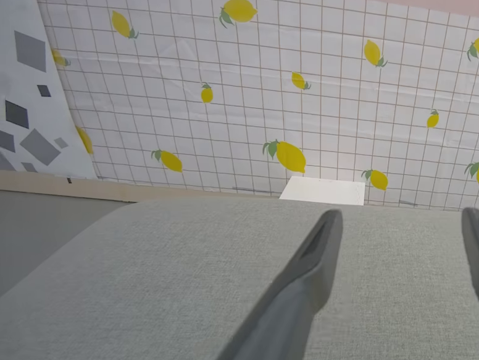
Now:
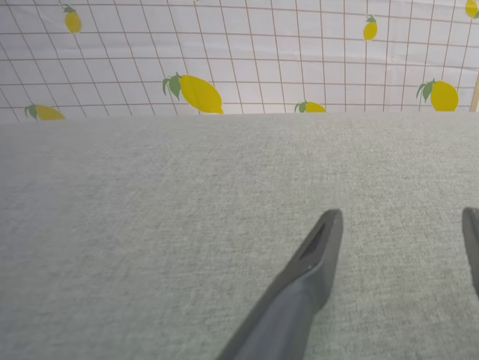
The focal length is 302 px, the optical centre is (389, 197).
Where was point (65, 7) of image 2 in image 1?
[203, 84]
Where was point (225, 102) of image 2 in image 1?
[308, 164]
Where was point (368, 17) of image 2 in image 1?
[433, 110]
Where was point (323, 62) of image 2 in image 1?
[391, 141]
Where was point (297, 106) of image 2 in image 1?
[364, 172]
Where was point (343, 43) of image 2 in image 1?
[409, 128]
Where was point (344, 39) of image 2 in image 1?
[410, 125]
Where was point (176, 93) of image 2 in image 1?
[271, 154]
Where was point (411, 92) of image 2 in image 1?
[460, 169]
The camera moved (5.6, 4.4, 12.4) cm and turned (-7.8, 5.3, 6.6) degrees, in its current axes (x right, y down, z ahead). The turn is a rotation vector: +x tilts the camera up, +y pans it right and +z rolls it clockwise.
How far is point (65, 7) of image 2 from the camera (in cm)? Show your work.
Same point in image 1: (203, 84)
Lens distortion: too large to triangulate
Depth ≈ 52.9 cm
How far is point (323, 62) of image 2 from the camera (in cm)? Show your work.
Same point in image 1: (391, 141)
Lens distortion: small
With the camera's turn undone = (391, 141) rotated by (7.8, -5.3, -6.6) degrees = (353, 99)
Shift in y = 99 - 62 = 37 px
Pixels from centre = 99 - 197 = -98 px
Depth = (focal length × move down - pixels from centre × move ahead) / shift = (302 × 4.4 - (-98) × 12.4) / 37 = (1328.8 - (-1215.2)) / 37 = 2544 / 37 = 68.8 cm
